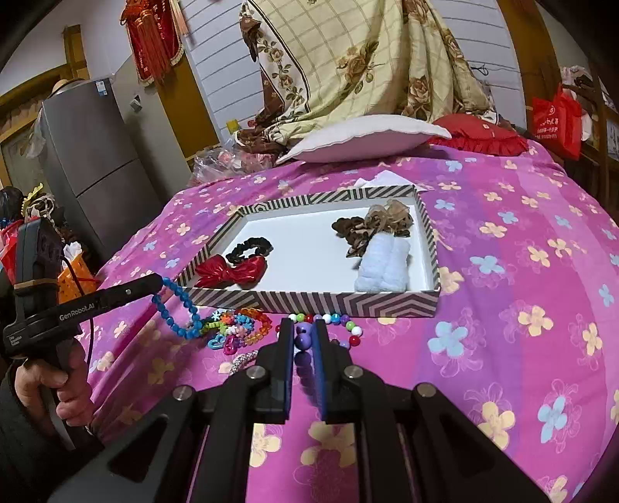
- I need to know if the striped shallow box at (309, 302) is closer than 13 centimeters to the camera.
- no
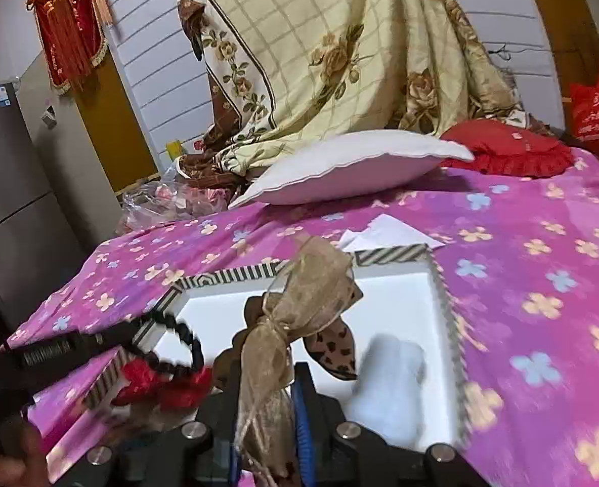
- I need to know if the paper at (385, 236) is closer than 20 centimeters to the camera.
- no
